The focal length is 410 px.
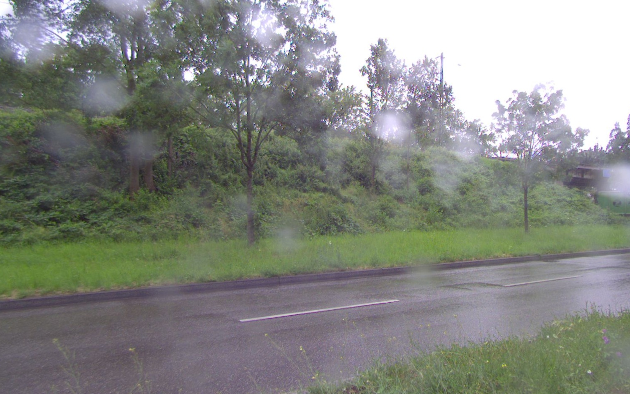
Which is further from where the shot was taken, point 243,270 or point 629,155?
point 629,155

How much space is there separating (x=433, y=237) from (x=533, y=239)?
393cm

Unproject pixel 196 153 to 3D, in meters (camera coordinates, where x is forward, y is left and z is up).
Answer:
(11.23, 3.15, 1.12)

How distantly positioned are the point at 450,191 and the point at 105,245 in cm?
1930

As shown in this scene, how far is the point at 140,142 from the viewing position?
800 inches

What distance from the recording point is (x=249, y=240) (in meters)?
13.8

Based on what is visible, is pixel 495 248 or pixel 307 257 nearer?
pixel 307 257

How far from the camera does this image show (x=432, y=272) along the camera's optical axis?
12.2 m

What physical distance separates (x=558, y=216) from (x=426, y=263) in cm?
1900

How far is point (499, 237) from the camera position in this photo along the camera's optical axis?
1735 cm

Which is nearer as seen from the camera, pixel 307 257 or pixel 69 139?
pixel 307 257

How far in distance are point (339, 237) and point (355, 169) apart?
31.8ft

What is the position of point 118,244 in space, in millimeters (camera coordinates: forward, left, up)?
(12997, 6015, -1422)

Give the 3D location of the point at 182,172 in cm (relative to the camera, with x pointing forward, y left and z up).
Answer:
(1917, 600, 108)

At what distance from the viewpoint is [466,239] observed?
15115 millimetres

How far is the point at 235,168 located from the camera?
843 inches

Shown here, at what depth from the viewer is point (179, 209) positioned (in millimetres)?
16475

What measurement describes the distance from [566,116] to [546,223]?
275 inches

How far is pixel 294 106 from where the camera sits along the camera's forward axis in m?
12.3

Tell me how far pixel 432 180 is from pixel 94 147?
18630mm

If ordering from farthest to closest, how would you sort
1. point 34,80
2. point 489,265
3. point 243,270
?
point 34,80 → point 489,265 → point 243,270

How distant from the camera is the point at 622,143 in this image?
95.5 feet

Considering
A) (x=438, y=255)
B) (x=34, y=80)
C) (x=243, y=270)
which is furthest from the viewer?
(x=34, y=80)
